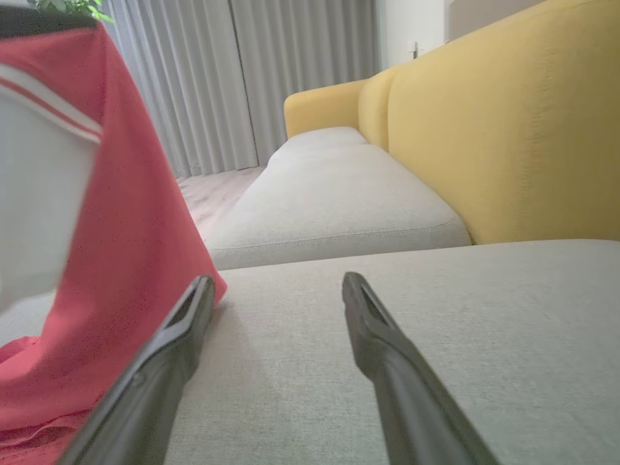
Could you tell me how far apart the surface at x=38, y=325 and the surface at x=502, y=225 really are, in cm?
~73.6 cm

Can you tell how far the surface at x=409, y=55 is from the camera, in cm?
~228.8 cm

From the camera's point of view, is the surface at x=322, y=35 or the surface at x=457, y=349 farther away?
the surface at x=322, y=35

